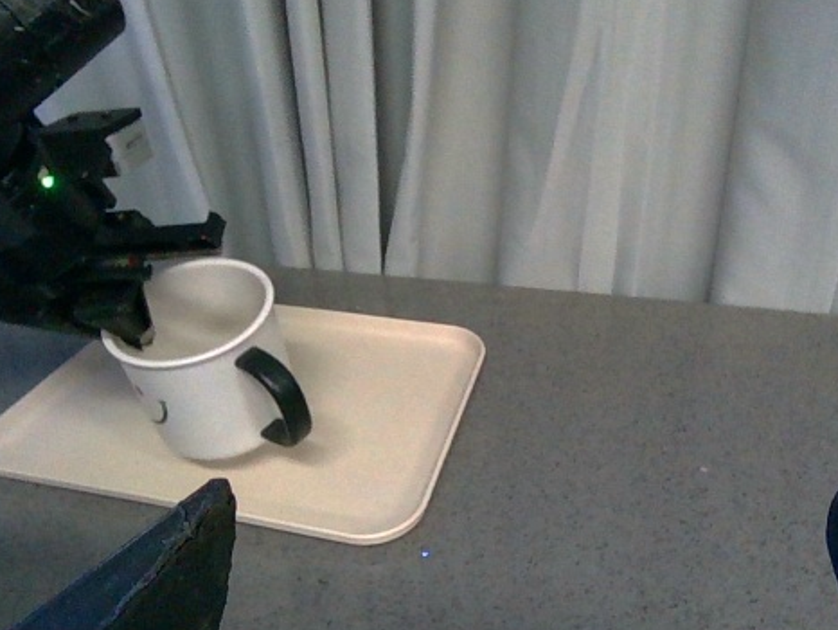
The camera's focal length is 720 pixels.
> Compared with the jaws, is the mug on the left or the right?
left
